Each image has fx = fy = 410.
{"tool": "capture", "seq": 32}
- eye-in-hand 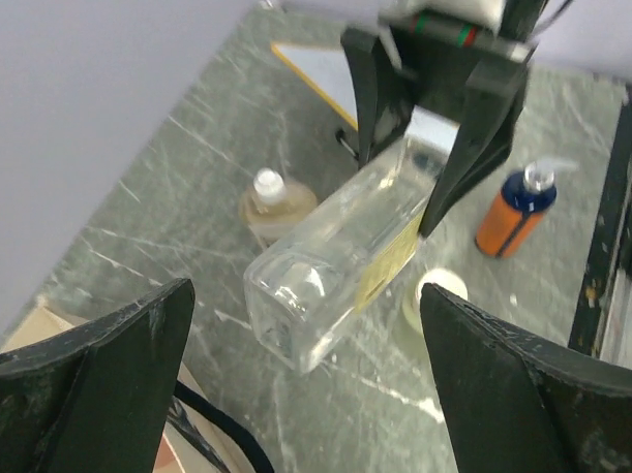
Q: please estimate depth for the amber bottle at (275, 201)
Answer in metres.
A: The camera is separated from the amber bottle at (275, 201) by 0.435 meters.
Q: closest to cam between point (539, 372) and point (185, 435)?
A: From the camera's viewpoint, the closer of point (539, 372) and point (185, 435) is point (539, 372).
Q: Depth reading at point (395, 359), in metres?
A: Relative to the camera, point (395, 359) sits at a depth of 0.506 meters.
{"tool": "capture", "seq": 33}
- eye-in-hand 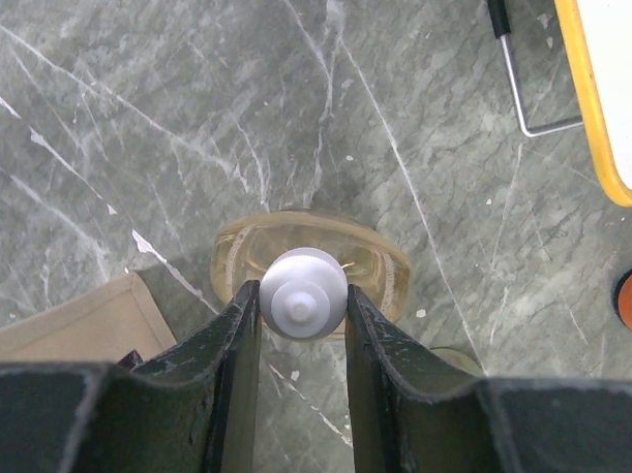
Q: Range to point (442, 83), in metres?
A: Relative to the camera, point (442, 83) sits at a depth of 0.295 meters.
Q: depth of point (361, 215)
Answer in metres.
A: The distance between the lens and point (361, 215) is 0.309 meters.
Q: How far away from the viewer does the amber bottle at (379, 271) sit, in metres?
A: The range from the camera to the amber bottle at (379, 271) is 0.162 meters.
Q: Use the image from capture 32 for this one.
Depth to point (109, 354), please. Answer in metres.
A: Point (109, 354) lies at roughly 0.087 meters from the camera.
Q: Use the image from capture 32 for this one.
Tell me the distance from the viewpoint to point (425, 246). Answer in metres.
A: The distance from the camera to point (425, 246) is 0.569 meters.
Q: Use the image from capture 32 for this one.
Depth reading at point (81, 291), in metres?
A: From where the picture was taken, point (81, 291) is about 0.591 meters away.
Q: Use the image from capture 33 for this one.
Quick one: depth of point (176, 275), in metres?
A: The z-distance from the camera to point (176, 275) is 0.326 meters.
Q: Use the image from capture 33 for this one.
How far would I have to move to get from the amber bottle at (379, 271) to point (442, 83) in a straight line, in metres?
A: A straight line from the amber bottle at (379, 271) to point (442, 83) would be 0.194 meters long.
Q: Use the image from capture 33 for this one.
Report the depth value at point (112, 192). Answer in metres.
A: Point (112, 192) appears at a camera distance of 0.323 meters.
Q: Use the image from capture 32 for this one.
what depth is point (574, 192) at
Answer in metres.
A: The z-distance from the camera to point (574, 192) is 0.583 meters.
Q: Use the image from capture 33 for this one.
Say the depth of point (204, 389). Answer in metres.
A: Seen from the camera, point (204, 389) lies at a depth of 0.062 meters.
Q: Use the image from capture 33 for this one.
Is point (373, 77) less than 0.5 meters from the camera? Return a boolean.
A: true
